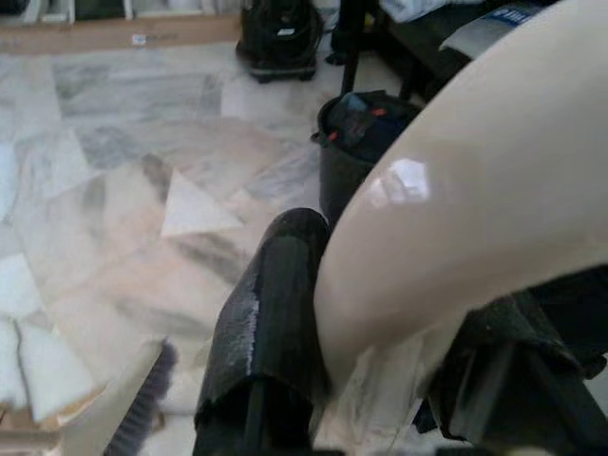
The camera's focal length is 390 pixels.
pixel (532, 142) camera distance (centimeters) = 6.0
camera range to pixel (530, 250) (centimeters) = 6.7
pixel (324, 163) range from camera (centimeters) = 93.5
